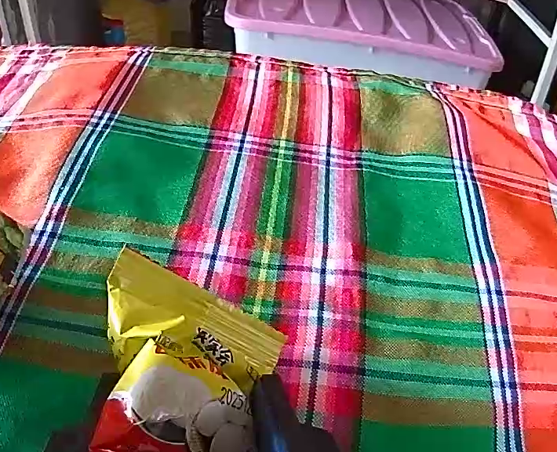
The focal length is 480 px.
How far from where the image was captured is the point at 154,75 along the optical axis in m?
0.227

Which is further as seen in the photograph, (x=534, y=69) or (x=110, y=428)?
(x=534, y=69)

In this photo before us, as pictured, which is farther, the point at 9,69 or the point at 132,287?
the point at 9,69

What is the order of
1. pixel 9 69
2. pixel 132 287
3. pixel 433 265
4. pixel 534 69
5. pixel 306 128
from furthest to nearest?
1. pixel 534 69
2. pixel 9 69
3. pixel 306 128
4. pixel 433 265
5. pixel 132 287

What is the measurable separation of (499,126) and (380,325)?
0.480 ft

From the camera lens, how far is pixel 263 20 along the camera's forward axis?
80.0 cm

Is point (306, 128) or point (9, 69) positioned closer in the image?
point (306, 128)

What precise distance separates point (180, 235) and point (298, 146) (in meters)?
0.070

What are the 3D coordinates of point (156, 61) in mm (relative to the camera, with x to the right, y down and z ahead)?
(-60, -86, 235)

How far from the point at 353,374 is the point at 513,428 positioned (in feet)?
0.174

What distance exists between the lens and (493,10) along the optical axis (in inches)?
38.90

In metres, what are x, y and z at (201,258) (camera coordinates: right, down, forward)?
(-0.025, 0.011, 0.157)

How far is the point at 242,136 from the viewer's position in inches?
8.02

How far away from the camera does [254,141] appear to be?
0.666 ft

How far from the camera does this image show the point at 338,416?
12.2 cm

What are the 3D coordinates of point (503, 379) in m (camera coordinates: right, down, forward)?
(0.072, 0.045, 0.134)

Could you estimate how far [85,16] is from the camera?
106.0 cm

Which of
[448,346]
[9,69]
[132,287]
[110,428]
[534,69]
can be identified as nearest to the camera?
[110,428]

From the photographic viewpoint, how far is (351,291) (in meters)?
0.152

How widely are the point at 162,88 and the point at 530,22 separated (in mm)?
903

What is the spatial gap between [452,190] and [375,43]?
68.2 cm

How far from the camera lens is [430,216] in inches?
7.17

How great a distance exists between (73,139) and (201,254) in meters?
0.081
